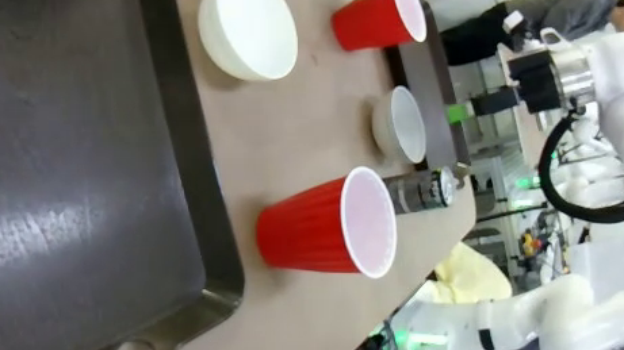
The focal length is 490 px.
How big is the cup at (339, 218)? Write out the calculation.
True span ≈ 12.4 cm
Opposite edges: (265, 210), (395, 225)
Span in pixels = √((395 − 265)² + (225 − 210)²) = 131 px
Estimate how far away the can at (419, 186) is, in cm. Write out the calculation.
True span ≈ 4.7 cm
Opposite edges: (417, 172), (424, 209)
Span in pixels = √((424 − 417)² + (209 − 172)²) = 38 px
Distance = focal length × true span ÷ span in pixels = 490 × 4.7 ÷ 38 = 60.6 cm
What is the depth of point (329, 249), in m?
0.40
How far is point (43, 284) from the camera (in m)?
0.27
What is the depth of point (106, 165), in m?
0.33
